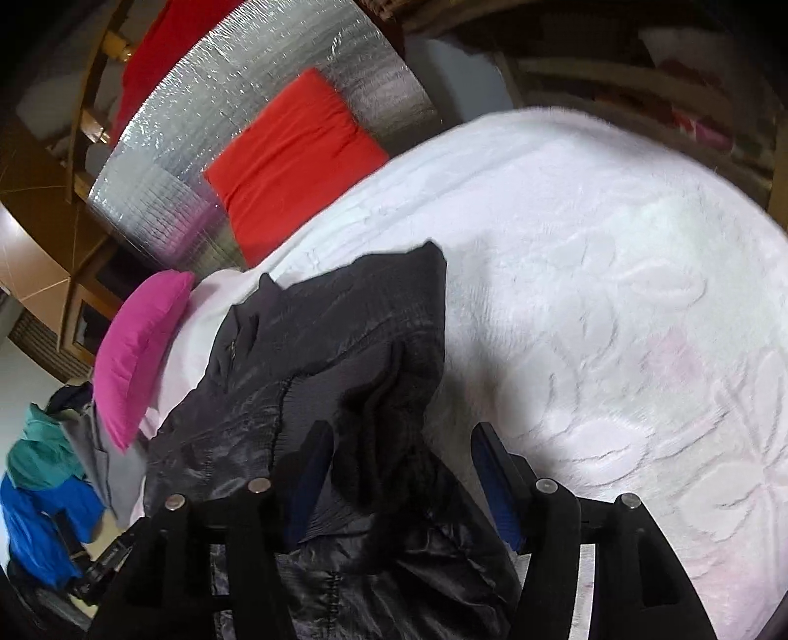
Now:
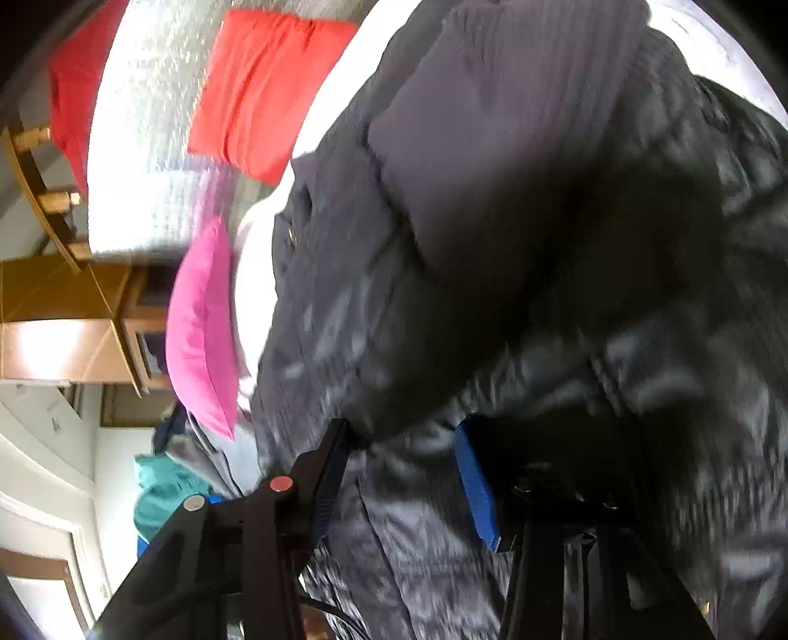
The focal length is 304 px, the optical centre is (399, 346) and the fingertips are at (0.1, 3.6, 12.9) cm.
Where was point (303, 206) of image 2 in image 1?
[249, 332]
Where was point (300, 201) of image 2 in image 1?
[249, 326]
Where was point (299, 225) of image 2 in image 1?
[240, 346]
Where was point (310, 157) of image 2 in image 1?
[271, 295]
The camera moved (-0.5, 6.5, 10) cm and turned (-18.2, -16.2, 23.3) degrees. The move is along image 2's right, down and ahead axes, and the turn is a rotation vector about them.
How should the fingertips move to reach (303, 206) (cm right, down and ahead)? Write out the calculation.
Same point in image 1: (249, 332)
Lens distortion: too large to triangulate
Depth ≈ 25.7 cm
Right of the camera ≈ -9.2 cm
Down from the camera ≈ -13.4 cm
From the fingertips = (right, down, depth) - fingertips = (-9.2, -13.4, 25.7) - (0.1, 3.6, 12.9) = (-9.3, -17.0, 12.8) cm
Would closing now pinch that exact spot? no
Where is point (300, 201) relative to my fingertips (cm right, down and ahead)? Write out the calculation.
Same point in image 1: (249, 326)
Lens distortion: too large to triangulate
Depth ≈ 26.5 cm
Right of the camera ≈ -9.9 cm
Down from the camera ≈ -14.4 cm
From the fingertips = (right, down, depth) - fingertips = (-9.9, -14.4, 26.5) - (0.1, 3.6, 12.9) = (-10.0, -18.0, 13.6) cm
Would closing now pinch that exact spot? no
